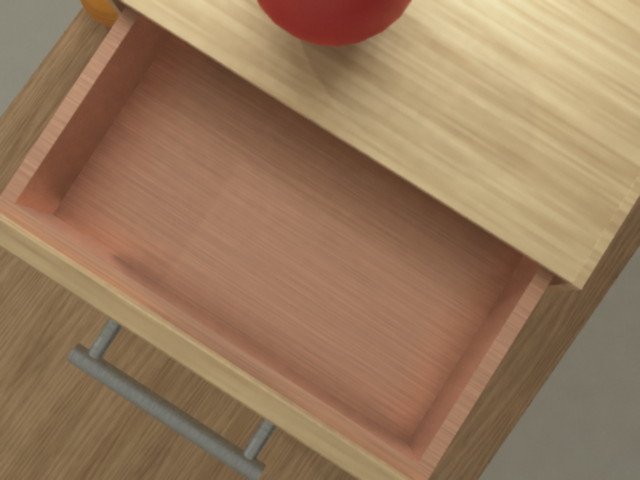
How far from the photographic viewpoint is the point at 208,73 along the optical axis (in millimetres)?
490

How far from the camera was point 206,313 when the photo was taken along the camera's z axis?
480 millimetres

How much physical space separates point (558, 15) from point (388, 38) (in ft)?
0.266

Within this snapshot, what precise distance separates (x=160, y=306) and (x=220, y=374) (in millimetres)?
47

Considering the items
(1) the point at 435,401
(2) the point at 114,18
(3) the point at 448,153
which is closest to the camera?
(3) the point at 448,153

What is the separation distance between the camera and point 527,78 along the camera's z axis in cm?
40.7

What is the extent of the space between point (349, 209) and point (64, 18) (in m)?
1.455

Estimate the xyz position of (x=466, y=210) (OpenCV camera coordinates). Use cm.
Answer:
(6.8, -1.4, 40.3)

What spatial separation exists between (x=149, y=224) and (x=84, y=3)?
1.271 feet

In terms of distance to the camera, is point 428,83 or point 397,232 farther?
point 397,232

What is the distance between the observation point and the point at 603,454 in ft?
5.555

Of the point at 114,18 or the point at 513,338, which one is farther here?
the point at 114,18

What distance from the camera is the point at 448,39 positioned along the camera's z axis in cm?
40.9

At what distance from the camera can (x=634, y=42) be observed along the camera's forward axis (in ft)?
1.338

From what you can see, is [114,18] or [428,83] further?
[114,18]

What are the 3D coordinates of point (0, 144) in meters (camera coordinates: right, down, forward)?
(-0.306, -0.092, 0.830)

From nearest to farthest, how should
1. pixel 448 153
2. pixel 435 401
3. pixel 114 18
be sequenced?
1. pixel 448 153
2. pixel 435 401
3. pixel 114 18

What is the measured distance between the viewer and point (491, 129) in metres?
0.406

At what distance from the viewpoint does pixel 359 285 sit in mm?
481

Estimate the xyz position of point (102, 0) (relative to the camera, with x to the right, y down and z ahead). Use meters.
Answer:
(-0.195, -0.215, 0.776)

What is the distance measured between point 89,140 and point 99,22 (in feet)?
1.230

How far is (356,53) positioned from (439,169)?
6.7 centimetres

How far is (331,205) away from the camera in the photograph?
484 mm
